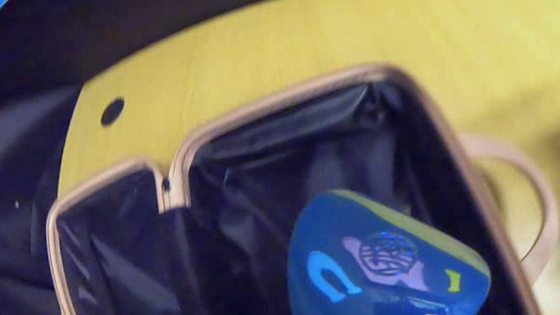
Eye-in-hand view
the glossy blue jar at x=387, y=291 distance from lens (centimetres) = 6.3
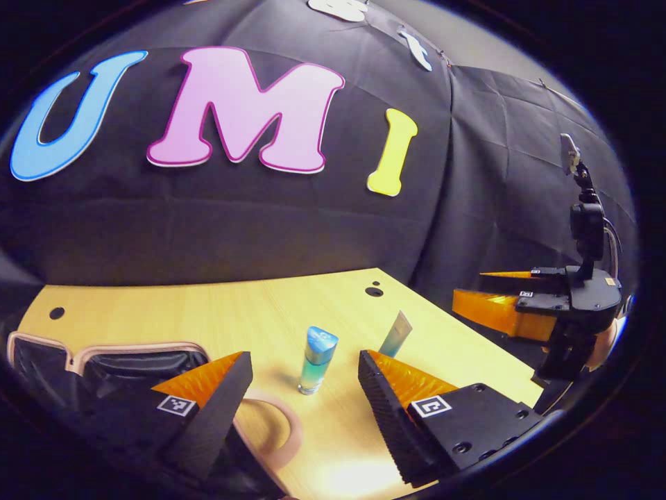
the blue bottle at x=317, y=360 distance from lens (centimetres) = 21.1
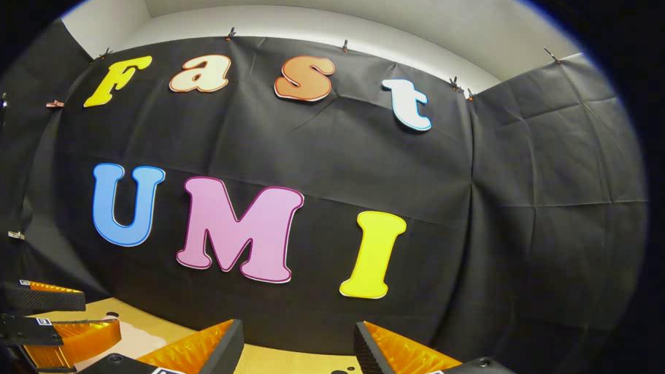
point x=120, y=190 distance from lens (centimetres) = 58.6
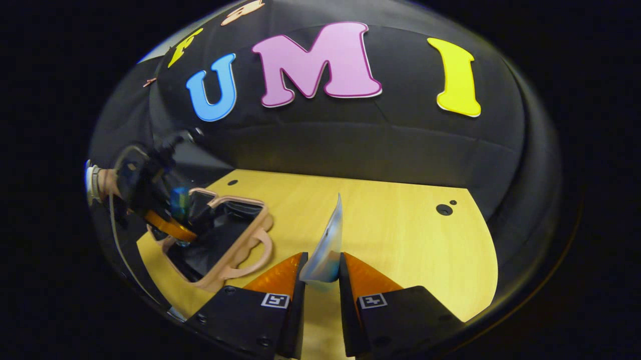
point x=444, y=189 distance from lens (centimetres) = 42.9
